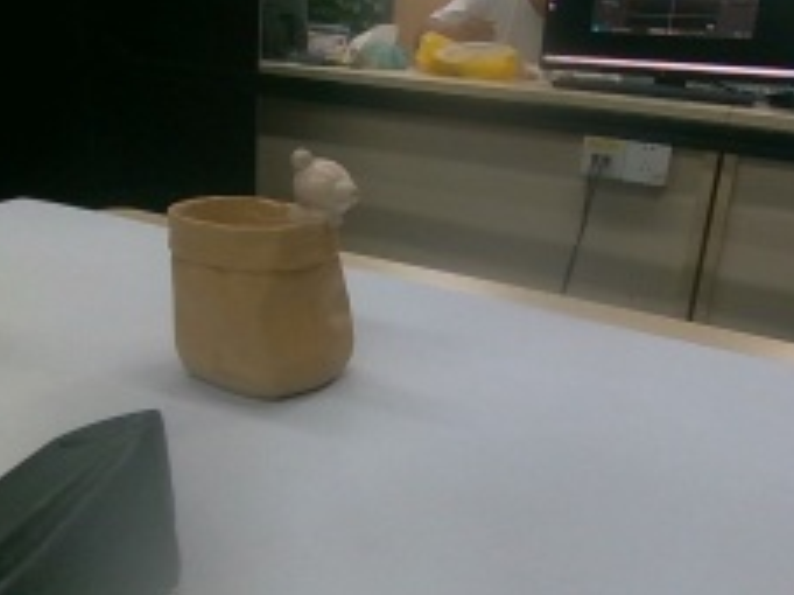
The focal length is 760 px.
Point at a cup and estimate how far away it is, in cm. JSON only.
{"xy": [260, 299], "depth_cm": 32.6}
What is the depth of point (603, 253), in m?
1.56
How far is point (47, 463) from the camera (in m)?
0.07
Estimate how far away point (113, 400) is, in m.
0.34
